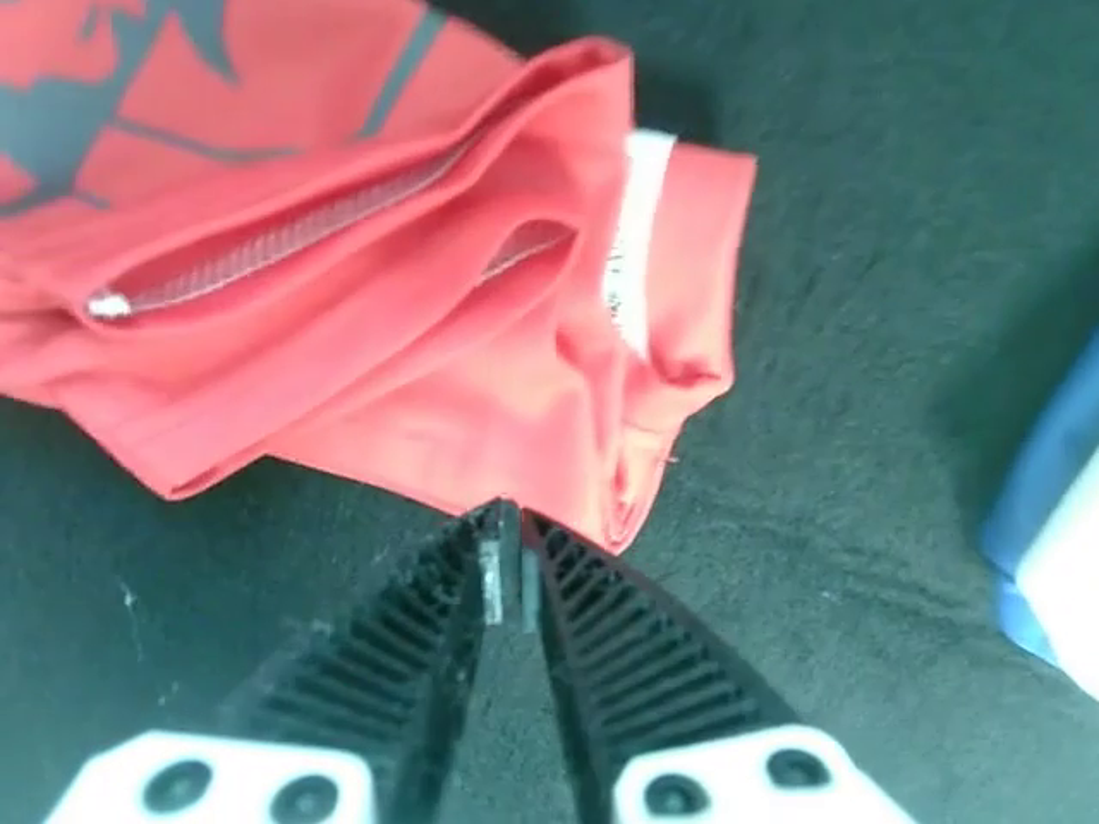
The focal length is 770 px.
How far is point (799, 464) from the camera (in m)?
0.209
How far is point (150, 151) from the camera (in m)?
0.172
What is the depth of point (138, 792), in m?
0.071
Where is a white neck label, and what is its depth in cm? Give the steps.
Location: (639, 225)
Edges: (622, 338), (650, 130)
Apparent size = √((650 − 622)² + (338 − 130)²) = 210 px
True size ≈ 4.3 cm
Depth = focal length × true size / apparent size = 770 × 4.3 / 210 = 15.8 cm
